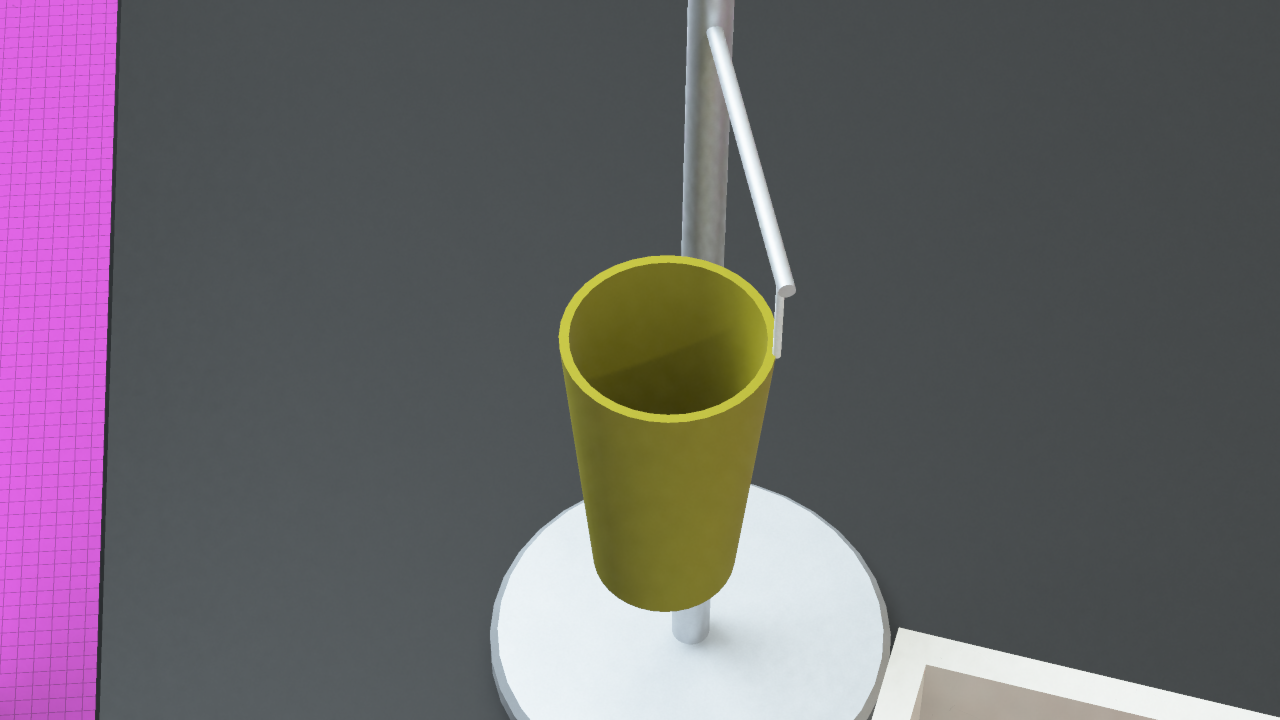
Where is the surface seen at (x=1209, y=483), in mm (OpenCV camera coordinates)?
(228, 49, 1400)

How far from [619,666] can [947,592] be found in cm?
13.6

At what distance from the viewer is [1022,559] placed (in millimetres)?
1375

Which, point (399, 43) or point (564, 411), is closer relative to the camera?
point (564, 411)

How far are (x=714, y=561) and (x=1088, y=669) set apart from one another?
290 mm

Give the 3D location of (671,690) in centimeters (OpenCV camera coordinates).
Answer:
(1.2, 12.4, 131.7)

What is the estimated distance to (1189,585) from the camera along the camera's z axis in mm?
1368

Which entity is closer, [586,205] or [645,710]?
[645,710]

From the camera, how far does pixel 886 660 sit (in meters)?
1.329

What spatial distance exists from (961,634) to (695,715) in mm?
115

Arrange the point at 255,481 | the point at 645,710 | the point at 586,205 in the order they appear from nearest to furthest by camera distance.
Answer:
the point at 645,710 < the point at 255,481 < the point at 586,205

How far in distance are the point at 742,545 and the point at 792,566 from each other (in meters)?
0.022

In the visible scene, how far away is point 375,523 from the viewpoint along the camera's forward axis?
1.384 metres

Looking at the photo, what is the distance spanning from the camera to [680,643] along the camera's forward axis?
1.331m

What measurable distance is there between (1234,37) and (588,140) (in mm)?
295

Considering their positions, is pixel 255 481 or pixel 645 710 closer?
pixel 645 710

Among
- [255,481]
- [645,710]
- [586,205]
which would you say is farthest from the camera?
[586,205]

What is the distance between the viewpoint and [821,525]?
136.8 cm

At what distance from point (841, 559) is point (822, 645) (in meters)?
0.042

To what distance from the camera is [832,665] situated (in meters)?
1.325

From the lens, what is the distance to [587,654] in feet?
4.356

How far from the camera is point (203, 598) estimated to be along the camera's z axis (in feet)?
4.462

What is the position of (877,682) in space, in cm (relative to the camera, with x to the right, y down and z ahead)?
(9.0, 12.2, 132.1)
